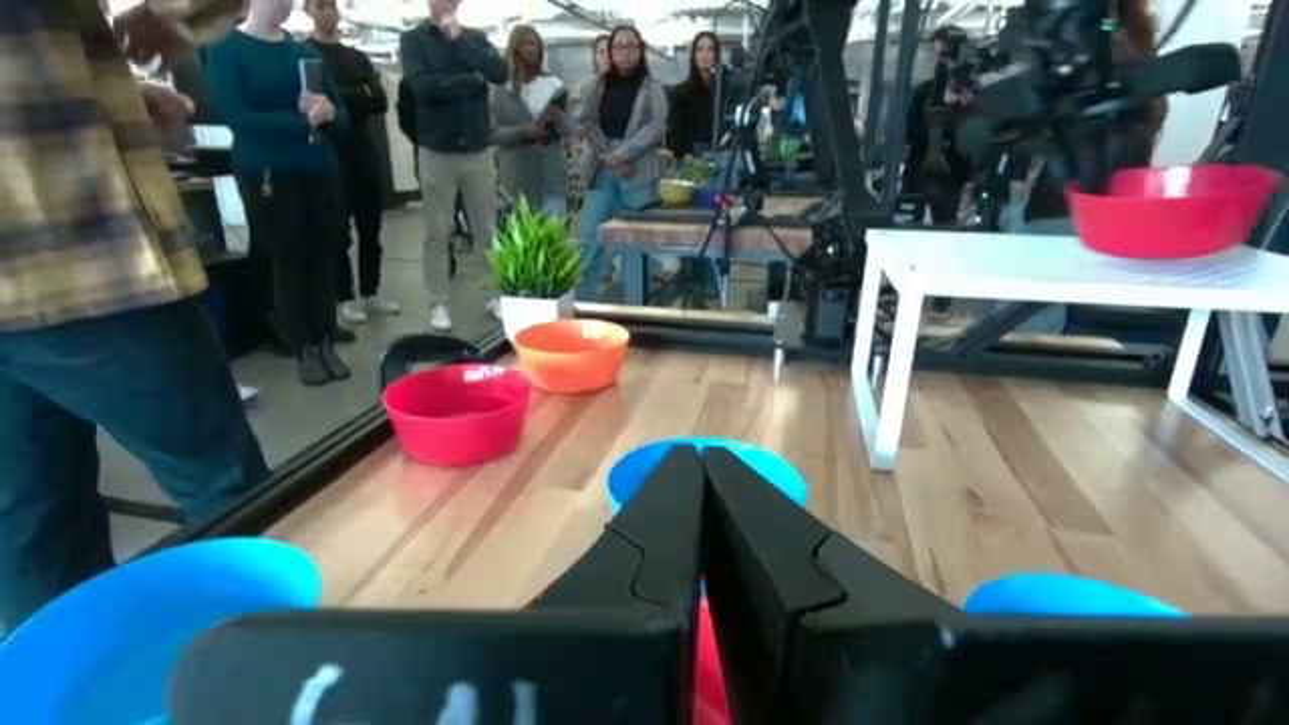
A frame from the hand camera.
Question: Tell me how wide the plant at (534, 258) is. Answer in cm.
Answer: 10.3 cm

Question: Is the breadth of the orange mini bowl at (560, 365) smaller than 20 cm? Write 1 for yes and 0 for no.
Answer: 1

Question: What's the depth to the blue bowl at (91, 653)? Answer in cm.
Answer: 29.9 cm

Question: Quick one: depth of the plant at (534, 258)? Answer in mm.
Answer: 738 mm

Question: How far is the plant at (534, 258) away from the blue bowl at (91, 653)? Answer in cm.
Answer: 52.5 cm

